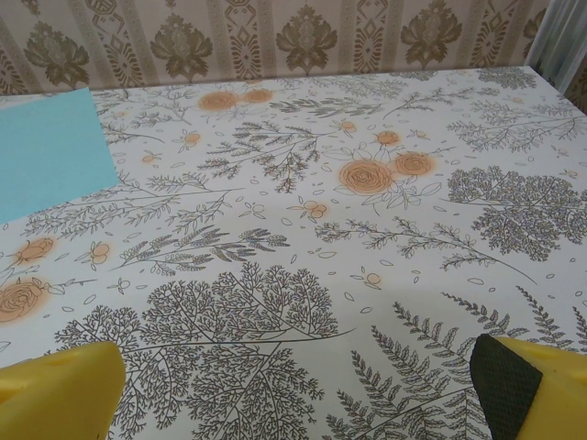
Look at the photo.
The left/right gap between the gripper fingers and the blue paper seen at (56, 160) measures 0.205 metres to the left.
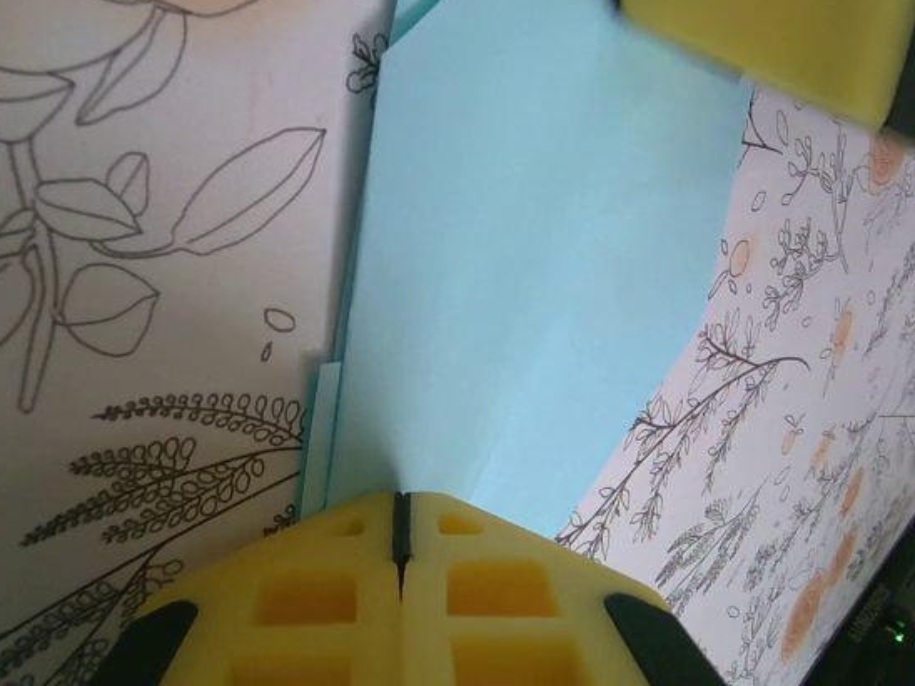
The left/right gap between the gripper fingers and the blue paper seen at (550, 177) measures 0.023 metres to the right.
